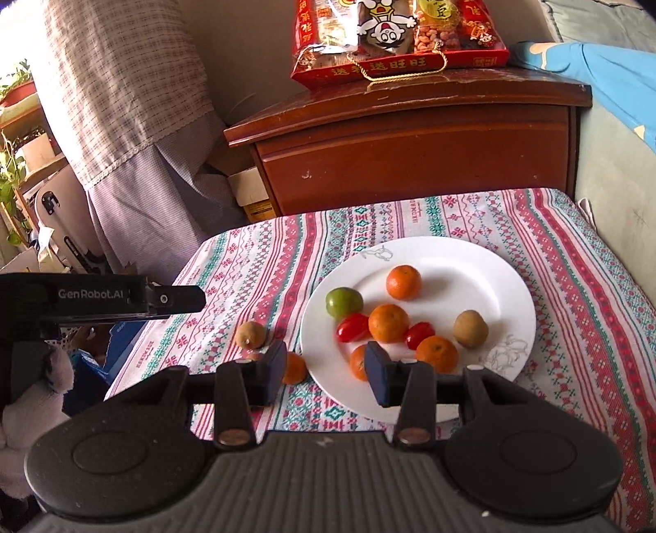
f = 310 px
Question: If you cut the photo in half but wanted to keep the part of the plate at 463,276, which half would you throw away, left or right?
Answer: Left

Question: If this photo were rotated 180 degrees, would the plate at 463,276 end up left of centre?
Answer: Yes

